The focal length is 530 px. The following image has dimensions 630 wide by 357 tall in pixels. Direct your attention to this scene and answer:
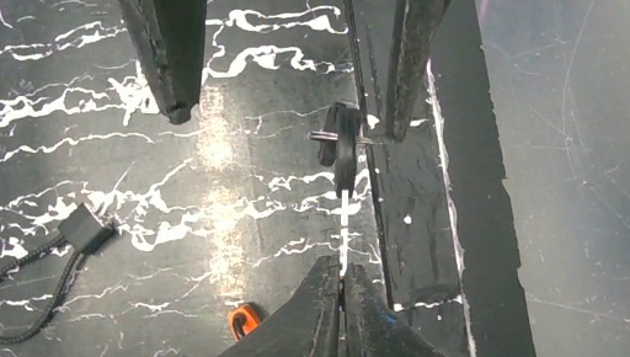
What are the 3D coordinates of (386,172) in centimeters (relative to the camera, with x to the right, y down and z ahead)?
(6.6, -0.5, 48.1)

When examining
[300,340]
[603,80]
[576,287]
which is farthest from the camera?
[603,80]

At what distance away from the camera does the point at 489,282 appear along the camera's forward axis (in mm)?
457

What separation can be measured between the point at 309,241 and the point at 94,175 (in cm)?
20.2

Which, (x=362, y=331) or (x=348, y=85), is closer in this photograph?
(x=362, y=331)

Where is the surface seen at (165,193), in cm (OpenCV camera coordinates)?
(-13.2, 1.4, 48.3)

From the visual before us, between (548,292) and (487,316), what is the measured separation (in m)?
0.059

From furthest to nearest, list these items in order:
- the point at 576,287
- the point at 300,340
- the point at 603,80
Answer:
1. the point at 603,80
2. the point at 576,287
3. the point at 300,340

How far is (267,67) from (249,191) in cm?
11.8

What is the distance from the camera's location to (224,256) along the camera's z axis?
471 mm

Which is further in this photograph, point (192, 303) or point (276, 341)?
point (192, 303)

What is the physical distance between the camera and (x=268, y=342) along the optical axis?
8.7 cm

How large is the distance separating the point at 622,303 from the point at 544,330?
0.075 metres

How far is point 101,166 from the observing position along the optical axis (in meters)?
0.490

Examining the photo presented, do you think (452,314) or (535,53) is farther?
(535,53)

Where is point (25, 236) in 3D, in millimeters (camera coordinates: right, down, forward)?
(-254, 52, 480)

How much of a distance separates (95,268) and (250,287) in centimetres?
13.7

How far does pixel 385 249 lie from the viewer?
1.536ft

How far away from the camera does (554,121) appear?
0.484 meters

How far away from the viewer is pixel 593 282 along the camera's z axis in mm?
454

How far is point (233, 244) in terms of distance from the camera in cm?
47.2

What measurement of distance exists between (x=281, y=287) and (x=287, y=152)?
0.397 feet

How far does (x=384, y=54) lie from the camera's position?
0.503 metres
